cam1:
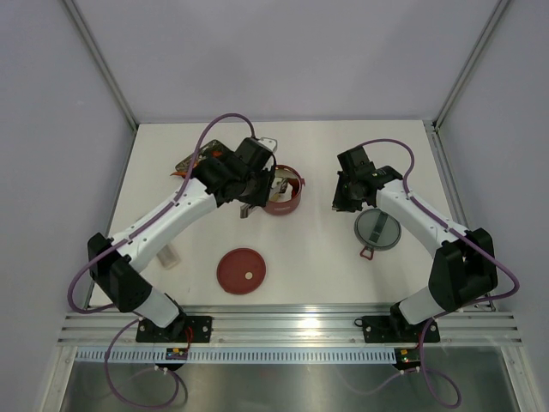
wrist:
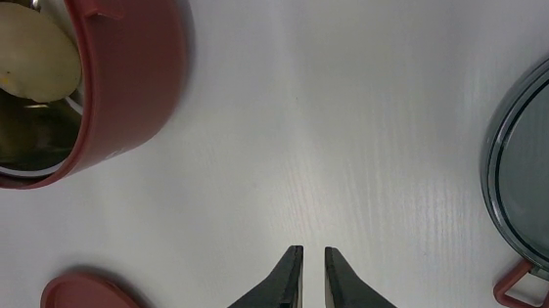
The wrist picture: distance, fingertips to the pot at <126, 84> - 13 cm
